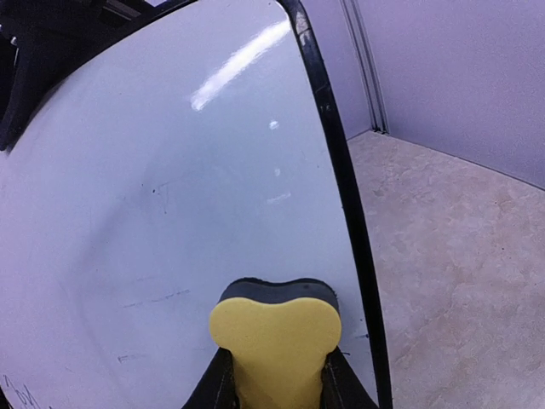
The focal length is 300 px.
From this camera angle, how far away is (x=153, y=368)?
125mm

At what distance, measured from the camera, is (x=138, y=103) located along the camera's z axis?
0.327 feet

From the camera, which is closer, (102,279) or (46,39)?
(46,39)

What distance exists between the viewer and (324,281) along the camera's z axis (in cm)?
9.5

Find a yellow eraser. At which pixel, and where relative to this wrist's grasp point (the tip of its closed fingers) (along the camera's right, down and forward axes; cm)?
(275,336), offset (-0.1, -1.3, -1.2)

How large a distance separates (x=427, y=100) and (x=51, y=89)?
638 millimetres

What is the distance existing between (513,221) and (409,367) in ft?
0.808

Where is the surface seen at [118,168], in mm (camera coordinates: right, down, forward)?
(-60, -14, 107)

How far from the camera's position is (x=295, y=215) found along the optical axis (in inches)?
3.69

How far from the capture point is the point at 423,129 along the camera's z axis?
60.2 cm

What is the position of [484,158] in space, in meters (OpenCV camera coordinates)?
(0.396, -0.088, 0.461)

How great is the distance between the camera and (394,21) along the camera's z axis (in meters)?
0.519

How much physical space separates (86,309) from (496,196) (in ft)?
1.598

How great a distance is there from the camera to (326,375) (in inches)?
3.05

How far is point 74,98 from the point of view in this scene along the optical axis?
0.105 m

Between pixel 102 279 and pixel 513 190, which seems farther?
pixel 513 190

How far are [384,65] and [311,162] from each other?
669 mm

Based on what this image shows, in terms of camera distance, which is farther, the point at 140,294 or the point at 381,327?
the point at 140,294
